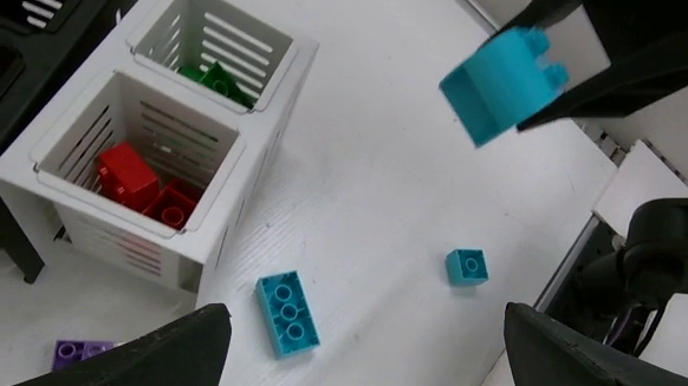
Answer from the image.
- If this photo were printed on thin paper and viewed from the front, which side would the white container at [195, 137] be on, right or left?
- left
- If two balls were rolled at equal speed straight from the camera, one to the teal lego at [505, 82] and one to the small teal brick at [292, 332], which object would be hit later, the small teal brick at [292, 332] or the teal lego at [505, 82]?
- the small teal brick
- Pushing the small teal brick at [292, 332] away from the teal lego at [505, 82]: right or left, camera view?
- left
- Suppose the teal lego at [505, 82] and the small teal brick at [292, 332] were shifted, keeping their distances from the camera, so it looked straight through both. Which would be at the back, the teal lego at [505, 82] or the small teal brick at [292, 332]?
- the small teal brick
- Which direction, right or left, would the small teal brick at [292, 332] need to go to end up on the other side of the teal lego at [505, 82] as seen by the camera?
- right
